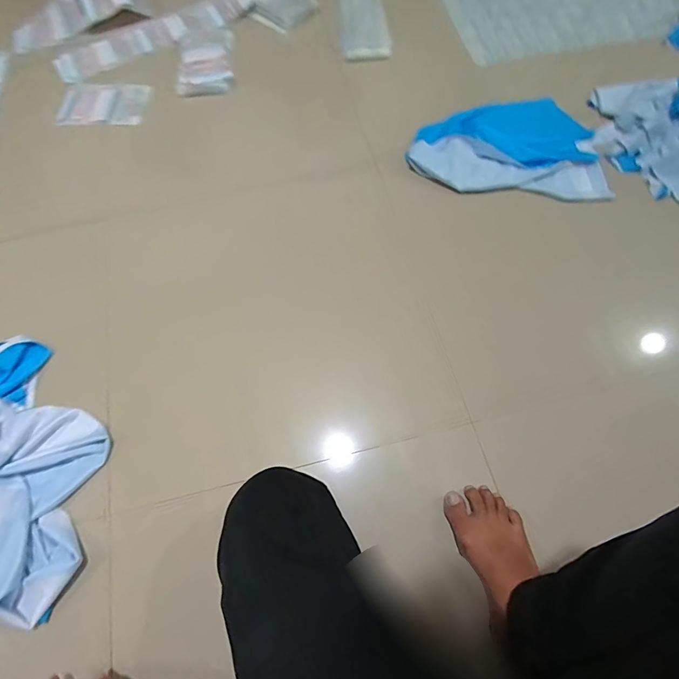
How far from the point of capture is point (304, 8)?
1073 millimetres

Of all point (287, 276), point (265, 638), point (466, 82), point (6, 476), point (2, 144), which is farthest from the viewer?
point (466, 82)

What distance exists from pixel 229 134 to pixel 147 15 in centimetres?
51.7

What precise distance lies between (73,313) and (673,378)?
110.1cm

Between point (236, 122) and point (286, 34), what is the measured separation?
0.339 m

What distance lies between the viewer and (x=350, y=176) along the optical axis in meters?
0.882

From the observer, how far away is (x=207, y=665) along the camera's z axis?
1.898ft

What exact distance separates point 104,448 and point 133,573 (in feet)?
0.651

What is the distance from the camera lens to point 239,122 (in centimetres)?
97.1

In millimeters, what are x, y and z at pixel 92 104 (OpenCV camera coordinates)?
(-595, -565, 971)

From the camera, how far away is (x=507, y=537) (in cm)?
57.6

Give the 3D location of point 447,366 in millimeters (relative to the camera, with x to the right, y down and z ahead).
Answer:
(191, 48, 711)

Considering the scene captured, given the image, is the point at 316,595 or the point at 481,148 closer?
the point at 316,595

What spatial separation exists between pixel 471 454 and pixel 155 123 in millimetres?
1005

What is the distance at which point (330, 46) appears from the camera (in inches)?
39.90

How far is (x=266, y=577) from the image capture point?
459 mm

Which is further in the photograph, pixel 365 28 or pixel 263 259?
pixel 365 28

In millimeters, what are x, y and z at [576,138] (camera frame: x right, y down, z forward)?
(511, -433, 871)

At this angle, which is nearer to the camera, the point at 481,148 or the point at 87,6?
the point at 481,148

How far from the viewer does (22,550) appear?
1.952 ft

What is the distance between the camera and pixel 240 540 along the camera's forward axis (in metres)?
0.478

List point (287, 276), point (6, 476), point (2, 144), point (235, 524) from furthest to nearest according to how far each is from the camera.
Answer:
point (2, 144), point (287, 276), point (6, 476), point (235, 524)

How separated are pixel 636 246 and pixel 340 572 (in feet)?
2.797
